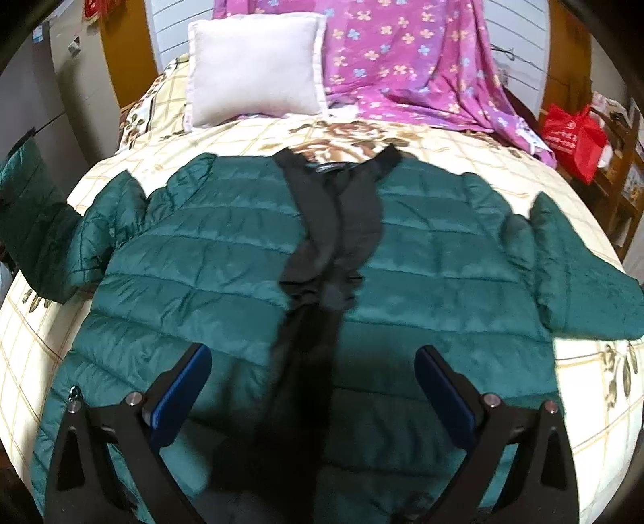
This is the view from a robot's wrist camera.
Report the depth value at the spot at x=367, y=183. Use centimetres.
24.3
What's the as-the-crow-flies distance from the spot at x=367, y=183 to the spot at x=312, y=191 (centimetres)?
5.9
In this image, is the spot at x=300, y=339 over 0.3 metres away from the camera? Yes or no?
no
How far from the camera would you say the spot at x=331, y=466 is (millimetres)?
103
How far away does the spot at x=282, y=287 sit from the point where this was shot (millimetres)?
182
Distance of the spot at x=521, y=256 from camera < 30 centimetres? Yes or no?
yes
